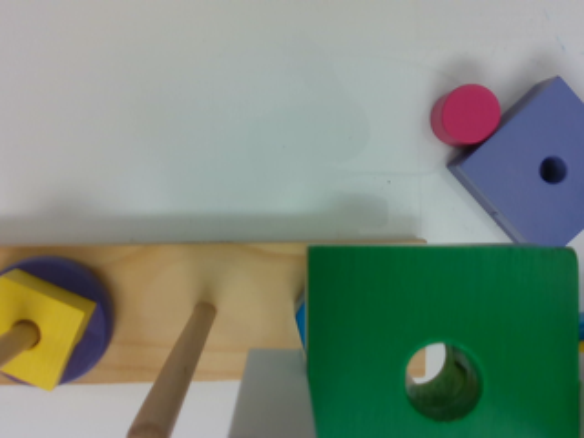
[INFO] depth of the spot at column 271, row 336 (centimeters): 34
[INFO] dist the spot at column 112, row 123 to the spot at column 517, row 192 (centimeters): 25
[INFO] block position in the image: column 438, row 338
